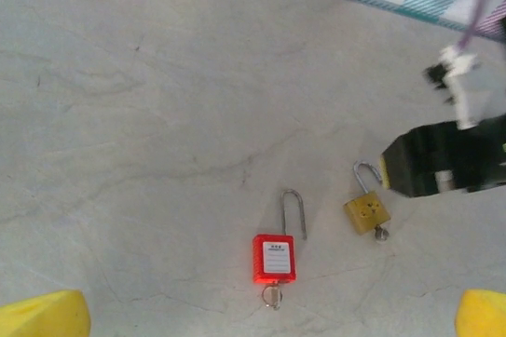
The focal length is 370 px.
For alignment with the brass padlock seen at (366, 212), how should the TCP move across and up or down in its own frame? Right: 11.1 centimetres / down: 15.2 centimetres
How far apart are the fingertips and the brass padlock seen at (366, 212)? 34.3 centimetres
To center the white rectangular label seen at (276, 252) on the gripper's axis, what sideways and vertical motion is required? Right: 0.6 centimetres / down: 15.7 centimetres
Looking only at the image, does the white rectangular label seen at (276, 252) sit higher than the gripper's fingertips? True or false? True
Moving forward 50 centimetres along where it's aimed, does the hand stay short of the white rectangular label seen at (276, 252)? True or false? False
